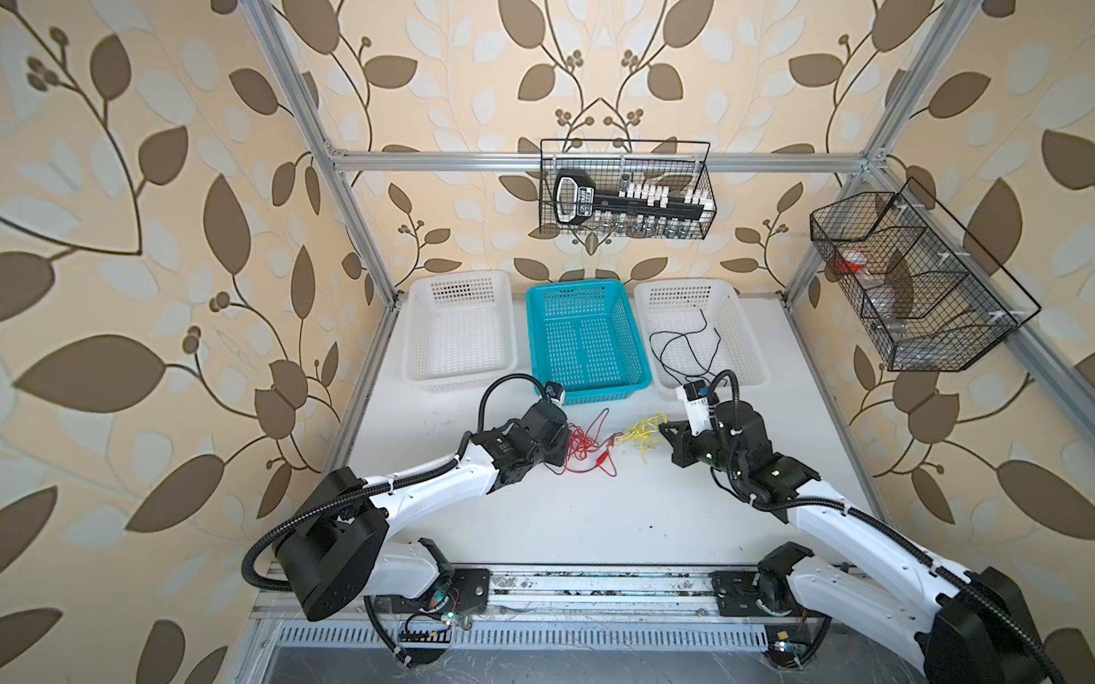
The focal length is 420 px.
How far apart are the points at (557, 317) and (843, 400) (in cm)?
75.9
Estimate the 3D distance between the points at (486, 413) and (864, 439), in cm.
86.5
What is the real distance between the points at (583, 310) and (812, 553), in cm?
73.8
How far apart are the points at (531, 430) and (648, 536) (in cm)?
36.9
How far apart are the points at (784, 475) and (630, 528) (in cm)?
34.5
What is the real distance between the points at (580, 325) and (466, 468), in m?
0.660
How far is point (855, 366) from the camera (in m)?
1.000
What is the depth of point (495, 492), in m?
0.616
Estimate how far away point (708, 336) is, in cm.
112.7
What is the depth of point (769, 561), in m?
0.691
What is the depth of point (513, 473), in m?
0.611
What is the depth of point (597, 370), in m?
1.066
